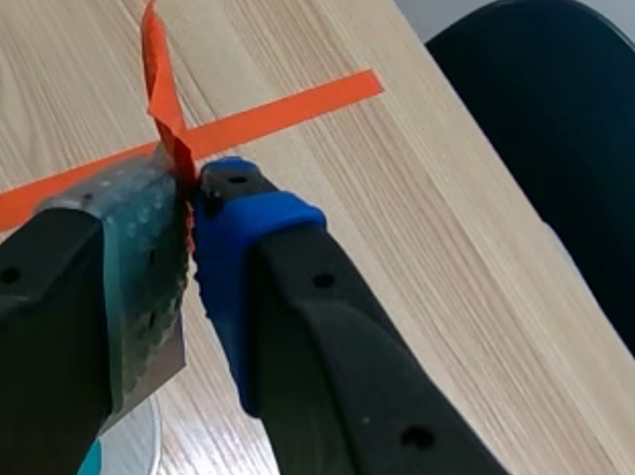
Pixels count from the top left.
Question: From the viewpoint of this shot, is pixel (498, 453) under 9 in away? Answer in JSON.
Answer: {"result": false}

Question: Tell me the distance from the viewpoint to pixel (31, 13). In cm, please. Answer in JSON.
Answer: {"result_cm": 44.9}

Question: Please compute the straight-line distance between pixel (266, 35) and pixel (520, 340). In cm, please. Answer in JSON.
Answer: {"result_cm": 26.0}

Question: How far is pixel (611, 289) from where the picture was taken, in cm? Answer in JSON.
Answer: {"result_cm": 60.1}

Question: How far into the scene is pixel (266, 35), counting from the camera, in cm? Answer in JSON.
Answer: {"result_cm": 52.7}

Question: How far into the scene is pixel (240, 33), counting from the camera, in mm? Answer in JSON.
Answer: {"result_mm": 517}

